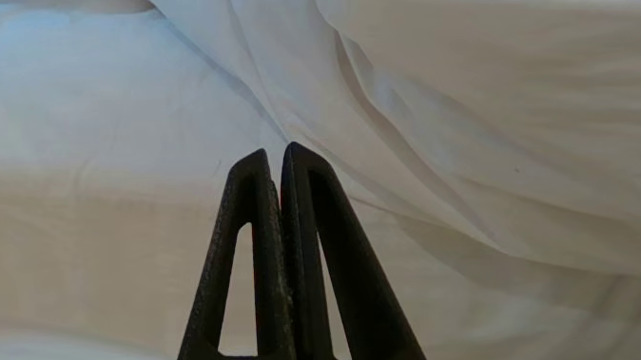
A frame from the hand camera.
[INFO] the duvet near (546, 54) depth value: 10.5 in
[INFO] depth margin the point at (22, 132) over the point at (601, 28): 7.4 in
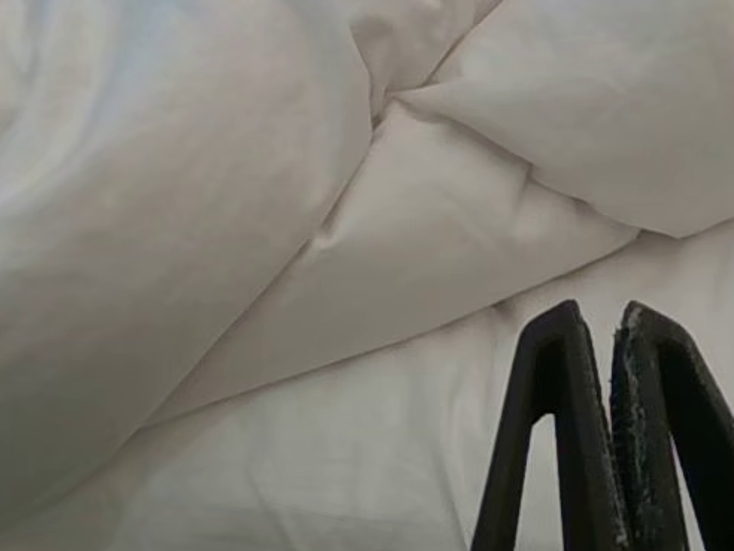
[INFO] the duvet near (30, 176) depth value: 12.8 in
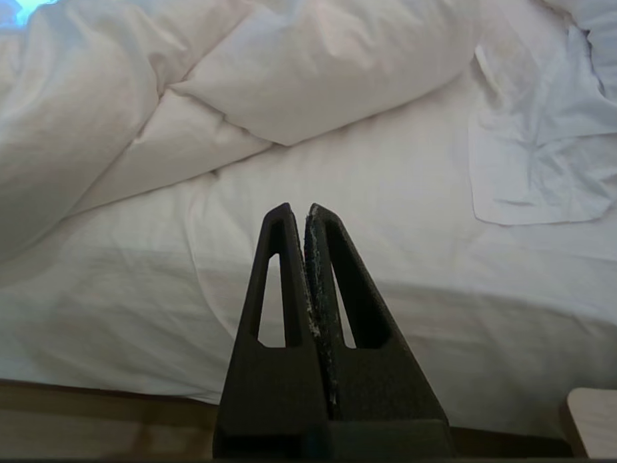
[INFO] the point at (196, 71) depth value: 17.5 in
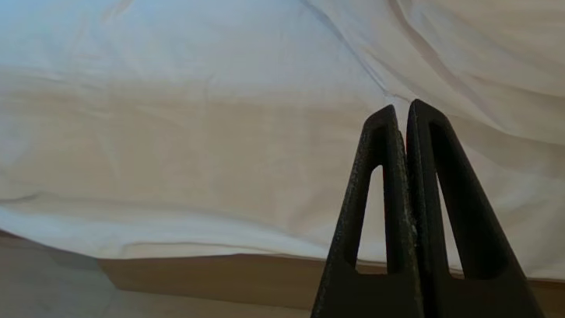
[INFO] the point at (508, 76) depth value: 13.9 in
